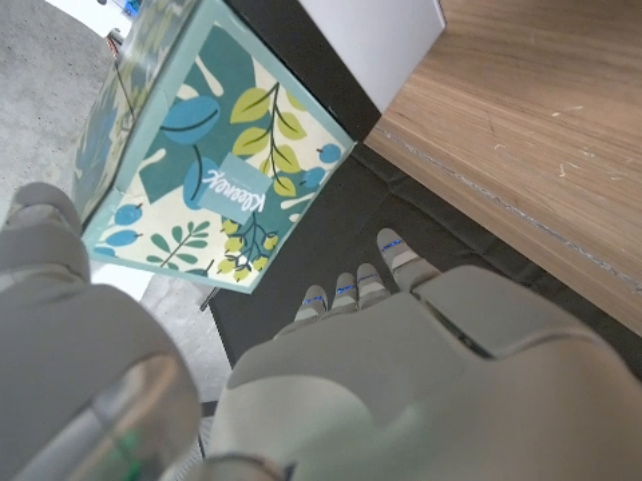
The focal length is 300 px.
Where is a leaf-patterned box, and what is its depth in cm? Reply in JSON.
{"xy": [203, 107], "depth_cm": 13.5}
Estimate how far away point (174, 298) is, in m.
1.169
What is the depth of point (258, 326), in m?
1.015
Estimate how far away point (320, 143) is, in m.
0.181
